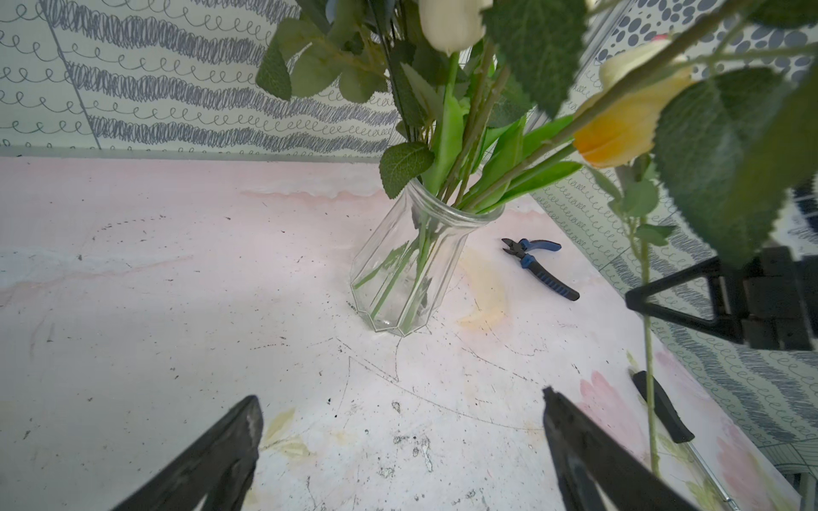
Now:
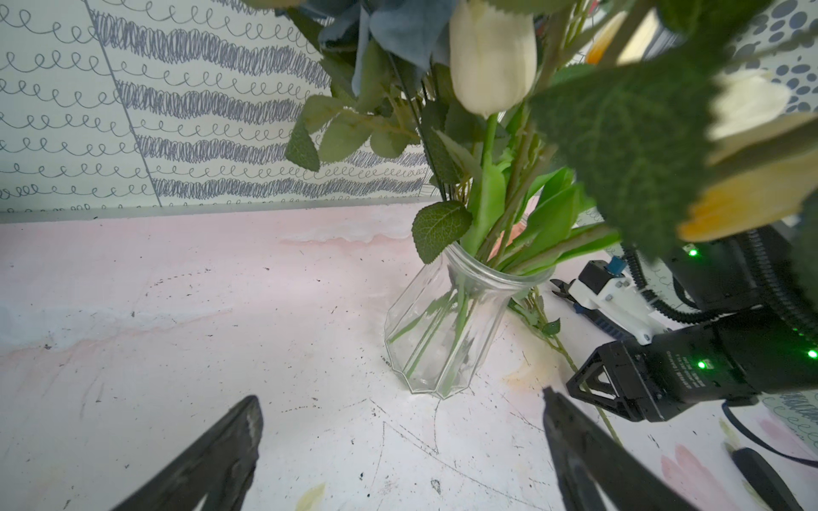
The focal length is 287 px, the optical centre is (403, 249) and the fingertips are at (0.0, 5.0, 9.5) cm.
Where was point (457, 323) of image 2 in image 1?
[418, 264]
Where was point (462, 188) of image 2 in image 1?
[426, 132]
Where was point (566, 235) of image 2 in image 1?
[512, 170]
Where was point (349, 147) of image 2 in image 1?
[319, 84]
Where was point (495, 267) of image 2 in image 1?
[454, 207]
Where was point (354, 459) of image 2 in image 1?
[322, 387]
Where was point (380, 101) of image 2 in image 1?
[351, 36]
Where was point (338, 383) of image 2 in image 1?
[306, 324]
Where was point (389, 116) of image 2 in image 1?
[359, 53]
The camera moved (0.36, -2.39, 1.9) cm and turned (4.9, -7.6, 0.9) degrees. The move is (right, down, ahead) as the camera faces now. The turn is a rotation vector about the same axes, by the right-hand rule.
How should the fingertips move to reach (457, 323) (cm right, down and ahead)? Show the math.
Same point in image 1: (418, 264)
Lens distortion: small, but non-square pixels can throw off triangulation
Depth ≈ 24.0 cm
Right of the camera ≈ 4.5 cm
Down from the camera ≈ 5.9 cm
Offset = (right, down, depth) − fingertips = (4.5, 5.9, 24.0) − (0.0, 5.0, 9.5) = (4.5, 0.9, 14.5) cm
Is that point where the fingertips would close? no
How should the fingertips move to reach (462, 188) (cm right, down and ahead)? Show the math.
Same point in image 1: (426, 132)
Lens distortion: small, but non-square pixels can throw off triangulation
Depth ≈ 18.1 cm
Right of the camera ≈ 3.7 cm
Down from the camera ≈ -3.6 cm
Offset = (right, down, depth) − fingertips = (3.7, -3.6, 18.1) − (0.0, 5.0, 9.5) = (3.7, -8.6, 8.6) cm
Is that point where the fingertips would close? no
